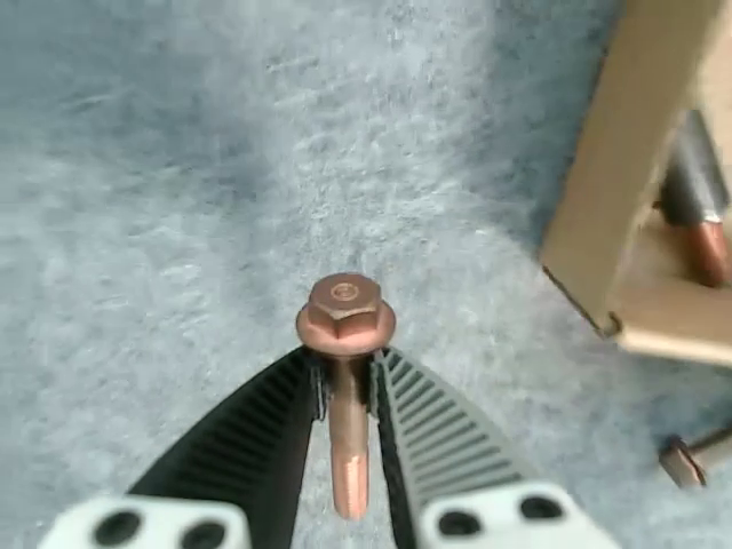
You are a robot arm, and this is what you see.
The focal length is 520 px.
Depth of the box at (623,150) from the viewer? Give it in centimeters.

Maybe 12.9 cm.

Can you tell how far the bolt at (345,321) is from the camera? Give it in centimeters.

10.6 cm from the camera.

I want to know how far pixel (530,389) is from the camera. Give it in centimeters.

Roughly 19.2 cm.

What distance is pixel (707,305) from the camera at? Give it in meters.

Somewhere near 0.145 m.

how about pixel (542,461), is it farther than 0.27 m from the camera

Nope.

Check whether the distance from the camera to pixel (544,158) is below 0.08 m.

Nope.

